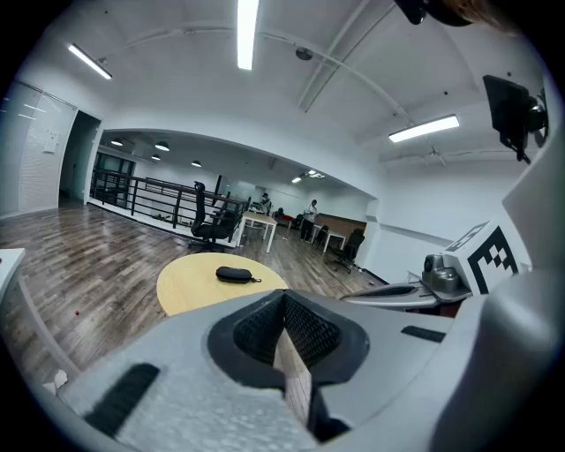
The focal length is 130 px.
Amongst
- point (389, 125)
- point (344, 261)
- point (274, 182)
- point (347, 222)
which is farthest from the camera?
point (274, 182)

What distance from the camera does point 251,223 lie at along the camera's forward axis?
5.633 metres

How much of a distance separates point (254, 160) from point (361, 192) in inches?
172.61

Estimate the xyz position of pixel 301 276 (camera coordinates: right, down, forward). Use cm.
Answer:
(34.0, 96.0, 235.3)

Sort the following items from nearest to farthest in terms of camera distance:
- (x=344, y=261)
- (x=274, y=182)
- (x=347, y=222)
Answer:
(x=344, y=261), (x=347, y=222), (x=274, y=182)

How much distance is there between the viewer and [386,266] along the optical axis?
292.4cm

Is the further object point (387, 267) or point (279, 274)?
point (387, 267)

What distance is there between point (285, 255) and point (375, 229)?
8.797ft

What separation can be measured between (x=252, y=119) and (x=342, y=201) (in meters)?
4.421

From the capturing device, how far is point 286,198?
6020 mm

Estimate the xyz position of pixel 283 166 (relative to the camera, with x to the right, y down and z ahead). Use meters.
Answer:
(0.036, -2.639, 5.727)

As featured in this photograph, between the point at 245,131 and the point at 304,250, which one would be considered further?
the point at 304,250

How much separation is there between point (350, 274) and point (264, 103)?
4480 mm

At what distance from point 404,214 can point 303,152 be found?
2.893m

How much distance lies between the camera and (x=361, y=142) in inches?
107.84

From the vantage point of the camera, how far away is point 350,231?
443.5 centimetres

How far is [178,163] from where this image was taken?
456.2 centimetres

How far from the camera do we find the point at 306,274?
2.480m

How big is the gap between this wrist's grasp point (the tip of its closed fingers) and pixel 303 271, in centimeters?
267.3

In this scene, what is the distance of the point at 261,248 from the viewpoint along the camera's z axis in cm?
327.0

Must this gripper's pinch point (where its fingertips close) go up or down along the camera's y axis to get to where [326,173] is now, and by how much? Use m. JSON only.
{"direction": "up", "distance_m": 1.229}

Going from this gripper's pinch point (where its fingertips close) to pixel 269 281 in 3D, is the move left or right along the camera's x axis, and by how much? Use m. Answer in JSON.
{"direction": "left", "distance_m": 0.079}

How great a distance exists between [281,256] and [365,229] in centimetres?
276.9

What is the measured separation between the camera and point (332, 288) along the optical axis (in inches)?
85.97

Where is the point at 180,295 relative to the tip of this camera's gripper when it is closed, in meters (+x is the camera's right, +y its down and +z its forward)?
(-0.378, 0.202, 0.269)

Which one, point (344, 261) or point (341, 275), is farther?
point (344, 261)

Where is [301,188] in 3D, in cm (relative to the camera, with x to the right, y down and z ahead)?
(86.5, -170.8, 609.8)
